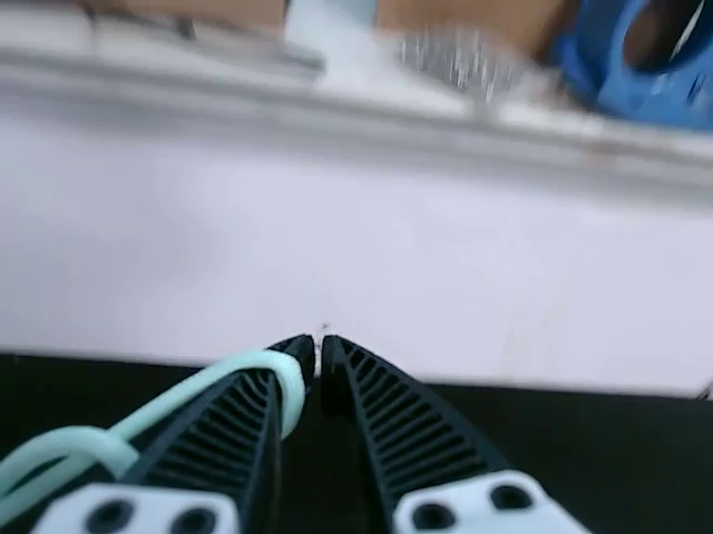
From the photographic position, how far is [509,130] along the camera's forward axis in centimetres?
41.4

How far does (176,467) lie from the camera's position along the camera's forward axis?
0.086 m

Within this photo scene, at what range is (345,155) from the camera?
1.313 ft

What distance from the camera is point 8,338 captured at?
17.05 inches

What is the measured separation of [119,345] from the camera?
0.452m

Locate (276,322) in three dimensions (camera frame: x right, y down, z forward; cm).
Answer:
(-8.9, 5.3, 48.5)

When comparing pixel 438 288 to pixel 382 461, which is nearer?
pixel 382 461

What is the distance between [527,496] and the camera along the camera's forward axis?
0.250ft

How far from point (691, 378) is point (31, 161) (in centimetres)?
73.0

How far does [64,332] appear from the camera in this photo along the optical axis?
438mm

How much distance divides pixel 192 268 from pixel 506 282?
30.4 centimetres

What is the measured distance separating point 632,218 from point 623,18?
19.6 centimetres

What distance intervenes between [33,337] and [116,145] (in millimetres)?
200

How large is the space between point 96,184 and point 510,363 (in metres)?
0.440

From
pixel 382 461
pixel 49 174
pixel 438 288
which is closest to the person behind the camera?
pixel 382 461

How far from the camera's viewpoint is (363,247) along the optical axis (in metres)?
0.456

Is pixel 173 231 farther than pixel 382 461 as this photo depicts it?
Yes

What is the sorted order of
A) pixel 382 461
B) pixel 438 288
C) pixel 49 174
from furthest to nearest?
pixel 438 288, pixel 49 174, pixel 382 461

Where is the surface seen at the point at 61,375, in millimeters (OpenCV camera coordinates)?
(-260, 92, 426)

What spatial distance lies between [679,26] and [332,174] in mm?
316

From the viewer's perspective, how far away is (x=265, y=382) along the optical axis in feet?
0.368

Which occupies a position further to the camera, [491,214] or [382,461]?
[491,214]

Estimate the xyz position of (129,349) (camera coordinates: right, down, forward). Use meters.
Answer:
(-0.216, 0.075, 0.455)
